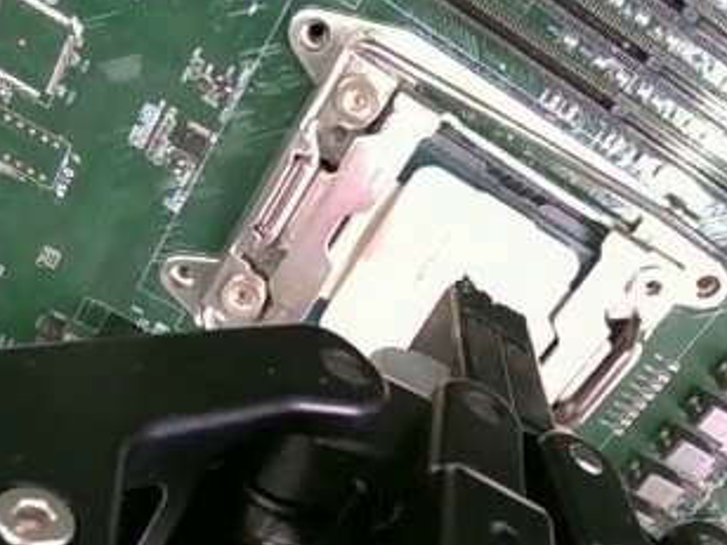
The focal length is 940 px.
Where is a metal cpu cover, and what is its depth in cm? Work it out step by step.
Pixel: (355, 234)
Endpoints: (277, 161), (637, 353)
Size in pixels = √((637 − 277)² + (353 − 161)²) = 408 px
True size ≈ 8.3 cm
Depth = focal length × true size ÷ size in pixels = 940 × 8.3 ÷ 408 = 19.1 cm
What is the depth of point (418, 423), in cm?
12.1
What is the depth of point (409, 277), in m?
0.186
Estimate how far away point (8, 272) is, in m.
0.195
